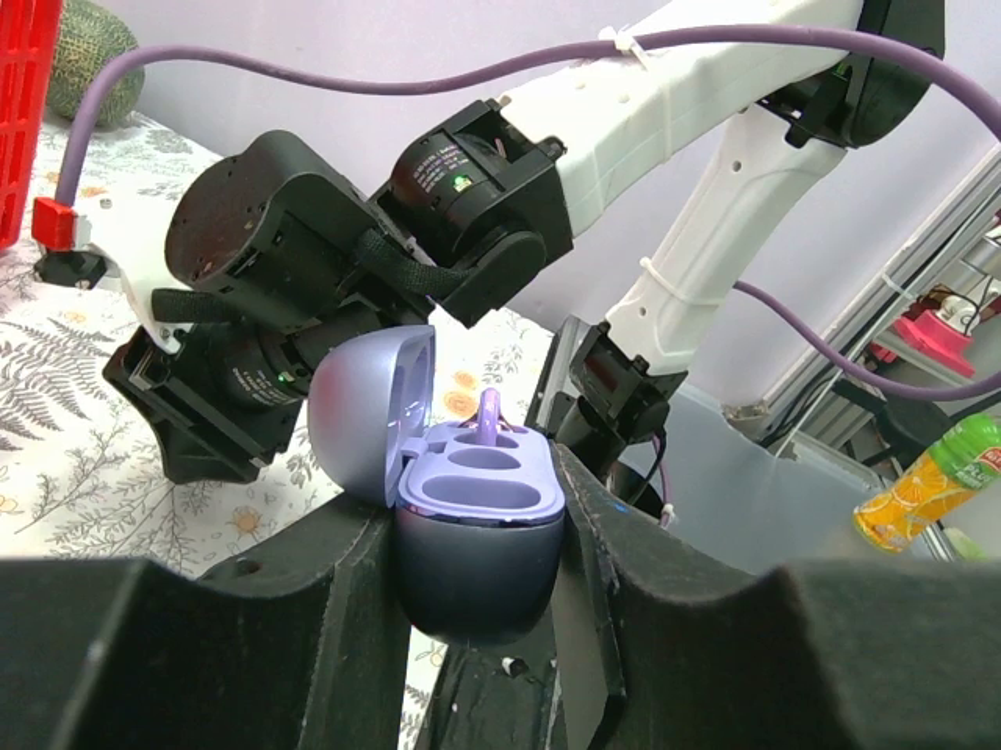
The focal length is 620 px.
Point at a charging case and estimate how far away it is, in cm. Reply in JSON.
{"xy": [474, 496], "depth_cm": 9.8}
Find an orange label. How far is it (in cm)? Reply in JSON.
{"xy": [923, 496], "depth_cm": 67.1}
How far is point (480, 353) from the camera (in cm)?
67.4
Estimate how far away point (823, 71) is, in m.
0.331
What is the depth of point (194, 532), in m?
0.374
